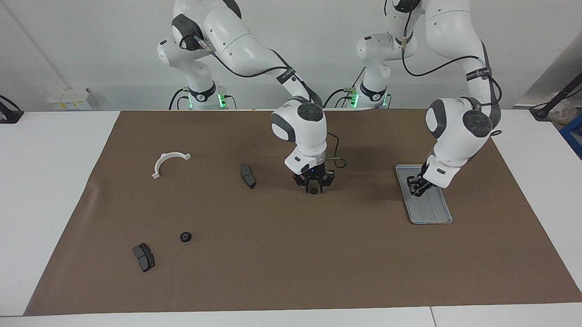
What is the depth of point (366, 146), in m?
1.132
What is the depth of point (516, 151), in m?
1.133
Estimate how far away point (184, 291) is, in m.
0.797
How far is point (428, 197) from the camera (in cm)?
99.1
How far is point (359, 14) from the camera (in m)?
1.550
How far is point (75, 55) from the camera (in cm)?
166.7
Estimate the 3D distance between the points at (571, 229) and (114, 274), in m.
1.481
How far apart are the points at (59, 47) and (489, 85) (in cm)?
210.8
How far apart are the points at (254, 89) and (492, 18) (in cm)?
148.3
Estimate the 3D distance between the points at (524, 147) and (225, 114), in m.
1.257
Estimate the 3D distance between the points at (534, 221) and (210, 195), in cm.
112.3
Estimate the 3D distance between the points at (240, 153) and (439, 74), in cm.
157.1
